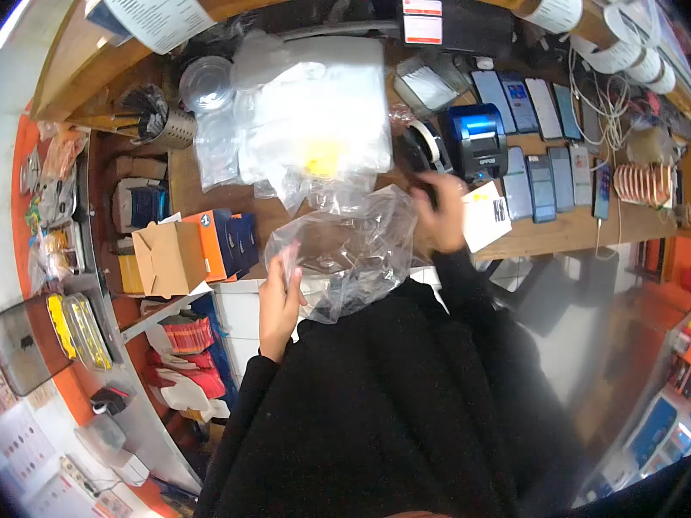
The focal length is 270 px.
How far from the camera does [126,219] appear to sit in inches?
40.05

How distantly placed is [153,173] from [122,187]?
199 millimetres

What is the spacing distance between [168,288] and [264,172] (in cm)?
28.8

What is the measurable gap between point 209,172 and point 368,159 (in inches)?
13.65

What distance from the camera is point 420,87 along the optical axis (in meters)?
0.455

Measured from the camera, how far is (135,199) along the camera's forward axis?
99.8 centimetres

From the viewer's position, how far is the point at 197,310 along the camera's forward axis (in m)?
1.300

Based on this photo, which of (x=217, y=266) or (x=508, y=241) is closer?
(x=217, y=266)

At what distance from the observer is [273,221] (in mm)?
521

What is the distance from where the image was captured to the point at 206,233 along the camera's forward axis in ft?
1.216

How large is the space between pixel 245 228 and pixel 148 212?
0.964 m

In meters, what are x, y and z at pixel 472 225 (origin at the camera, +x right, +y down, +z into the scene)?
(0.242, -0.064, 0.465)

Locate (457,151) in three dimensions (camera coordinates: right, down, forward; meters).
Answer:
(0.211, -0.200, 0.440)

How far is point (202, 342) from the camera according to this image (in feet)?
4.100

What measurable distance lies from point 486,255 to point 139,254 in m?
0.665

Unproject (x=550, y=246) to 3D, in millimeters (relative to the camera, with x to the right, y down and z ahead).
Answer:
(524, -29, 532)

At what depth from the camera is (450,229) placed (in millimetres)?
360

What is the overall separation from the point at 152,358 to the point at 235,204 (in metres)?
1.488

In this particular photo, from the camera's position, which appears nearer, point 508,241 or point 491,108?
point 491,108

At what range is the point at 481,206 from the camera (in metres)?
0.458
